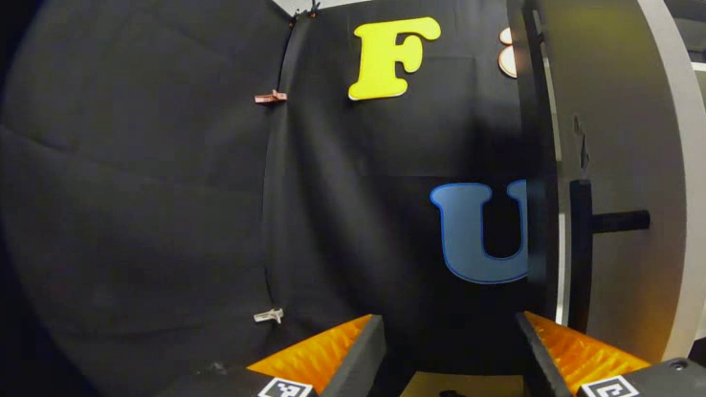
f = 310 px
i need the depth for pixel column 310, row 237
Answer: around 93.6 centimetres
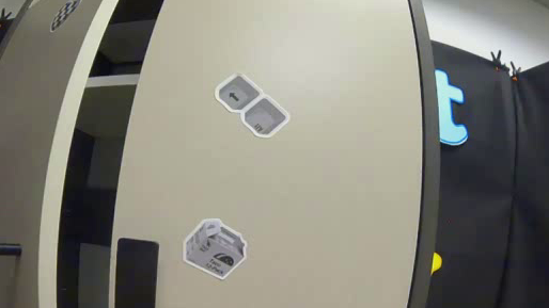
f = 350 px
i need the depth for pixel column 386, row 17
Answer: around 34.1 centimetres
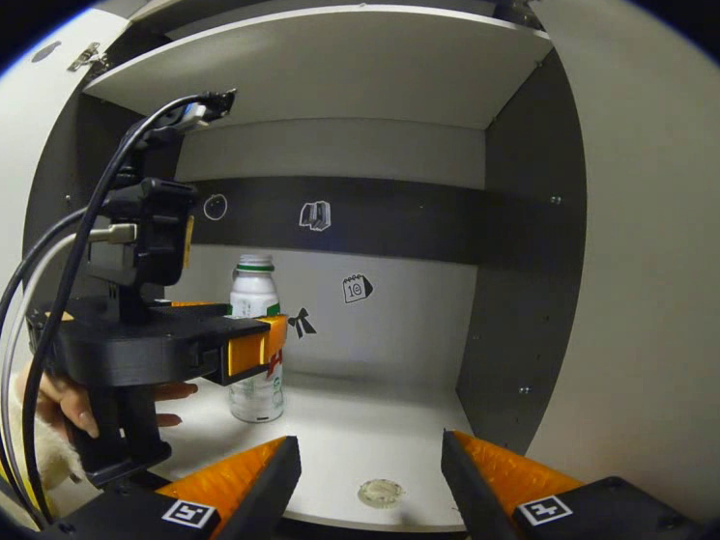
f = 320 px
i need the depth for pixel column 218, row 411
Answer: around 29.3 centimetres
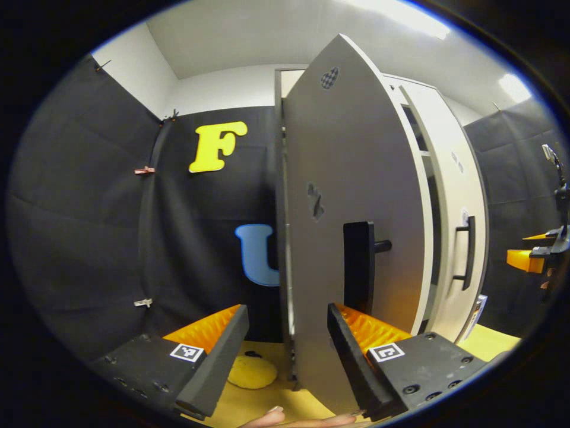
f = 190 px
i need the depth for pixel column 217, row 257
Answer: around 86.1 centimetres
